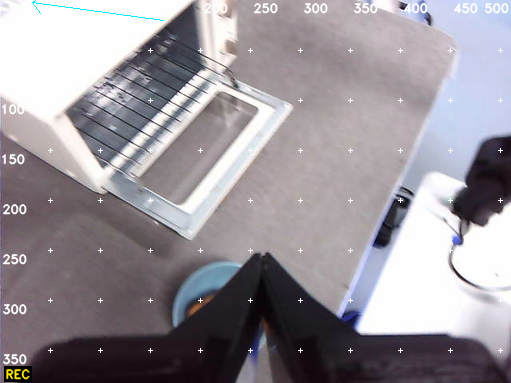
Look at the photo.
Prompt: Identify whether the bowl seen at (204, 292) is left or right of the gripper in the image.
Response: left

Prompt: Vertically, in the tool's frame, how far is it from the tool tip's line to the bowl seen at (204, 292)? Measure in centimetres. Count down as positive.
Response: +22.4

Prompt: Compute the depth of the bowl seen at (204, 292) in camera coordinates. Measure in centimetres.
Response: 48.4

